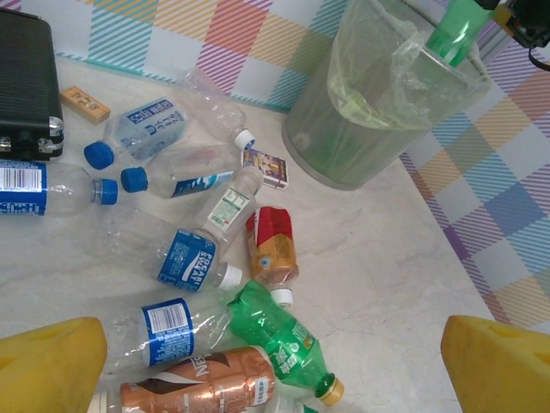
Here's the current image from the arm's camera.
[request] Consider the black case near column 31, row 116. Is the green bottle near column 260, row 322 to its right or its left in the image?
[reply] Right
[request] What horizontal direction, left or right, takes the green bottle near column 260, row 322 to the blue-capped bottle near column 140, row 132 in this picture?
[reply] Left
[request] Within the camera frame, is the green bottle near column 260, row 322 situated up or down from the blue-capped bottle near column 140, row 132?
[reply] Down
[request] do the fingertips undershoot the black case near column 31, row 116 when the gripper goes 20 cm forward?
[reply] Yes
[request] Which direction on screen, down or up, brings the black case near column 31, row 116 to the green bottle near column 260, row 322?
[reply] Down
